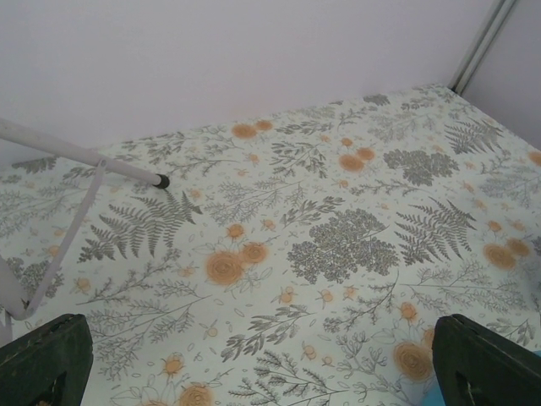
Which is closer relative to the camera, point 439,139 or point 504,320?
point 504,320

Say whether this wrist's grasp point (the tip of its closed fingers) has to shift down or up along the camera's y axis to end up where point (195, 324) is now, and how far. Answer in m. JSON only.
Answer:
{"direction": "down", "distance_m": 0.090}

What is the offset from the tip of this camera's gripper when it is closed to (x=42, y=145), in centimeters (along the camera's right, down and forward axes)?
(-17.4, -7.8, 17.9)

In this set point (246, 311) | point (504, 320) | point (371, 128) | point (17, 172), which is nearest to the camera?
point (246, 311)

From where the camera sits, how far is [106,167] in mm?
346

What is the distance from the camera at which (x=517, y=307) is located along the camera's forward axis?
1.449 feet

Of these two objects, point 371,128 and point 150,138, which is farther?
point 371,128

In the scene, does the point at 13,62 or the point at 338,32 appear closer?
the point at 13,62

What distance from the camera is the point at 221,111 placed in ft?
1.949

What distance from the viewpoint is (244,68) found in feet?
1.825

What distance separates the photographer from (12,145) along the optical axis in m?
0.466

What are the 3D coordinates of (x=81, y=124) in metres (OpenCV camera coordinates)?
(-0.262, -0.108, 0.493)

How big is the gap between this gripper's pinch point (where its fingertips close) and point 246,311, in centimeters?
30.5

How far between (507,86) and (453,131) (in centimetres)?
19.0

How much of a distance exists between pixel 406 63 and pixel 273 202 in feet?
1.447

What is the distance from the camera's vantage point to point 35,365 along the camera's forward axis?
7.2cm

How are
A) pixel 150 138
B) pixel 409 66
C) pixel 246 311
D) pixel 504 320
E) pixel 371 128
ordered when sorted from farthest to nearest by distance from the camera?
1. pixel 409 66
2. pixel 371 128
3. pixel 150 138
4. pixel 504 320
5. pixel 246 311

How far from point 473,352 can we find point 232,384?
30.2 cm

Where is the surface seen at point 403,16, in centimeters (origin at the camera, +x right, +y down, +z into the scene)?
(22.9, -32.1, 63.6)

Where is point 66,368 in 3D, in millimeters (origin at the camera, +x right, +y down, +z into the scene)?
(-48, 39, 83)

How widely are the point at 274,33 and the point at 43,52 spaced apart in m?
0.307

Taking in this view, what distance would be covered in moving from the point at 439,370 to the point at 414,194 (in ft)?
1.631

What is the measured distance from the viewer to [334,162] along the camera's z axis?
58.2 cm

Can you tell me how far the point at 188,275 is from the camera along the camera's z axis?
0.408 meters

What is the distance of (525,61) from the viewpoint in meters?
0.722

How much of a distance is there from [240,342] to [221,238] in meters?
0.131

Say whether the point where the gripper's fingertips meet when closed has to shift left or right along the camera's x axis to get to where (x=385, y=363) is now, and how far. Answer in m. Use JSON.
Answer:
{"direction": "right", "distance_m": 0.118}
